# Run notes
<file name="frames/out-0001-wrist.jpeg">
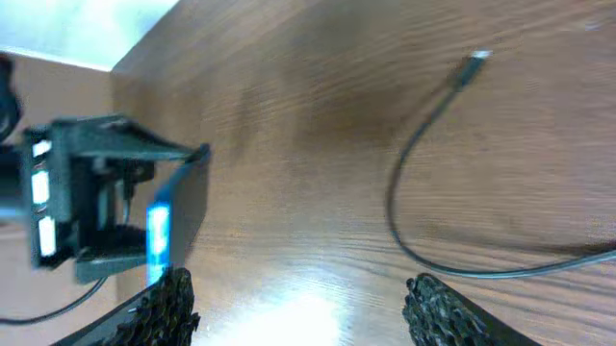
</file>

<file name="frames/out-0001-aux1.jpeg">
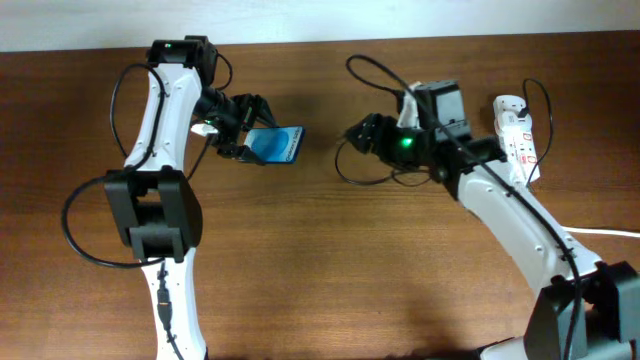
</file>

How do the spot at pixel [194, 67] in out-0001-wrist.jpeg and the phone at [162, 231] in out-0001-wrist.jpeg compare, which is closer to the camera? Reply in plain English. That would be the phone at [162, 231] in out-0001-wrist.jpeg.
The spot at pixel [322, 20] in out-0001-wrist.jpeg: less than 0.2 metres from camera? no
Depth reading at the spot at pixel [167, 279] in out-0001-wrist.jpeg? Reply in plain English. 0.082 metres, roughly.
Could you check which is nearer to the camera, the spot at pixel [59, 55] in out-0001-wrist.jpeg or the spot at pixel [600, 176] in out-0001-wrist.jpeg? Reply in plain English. The spot at pixel [600, 176] in out-0001-wrist.jpeg sits closer.
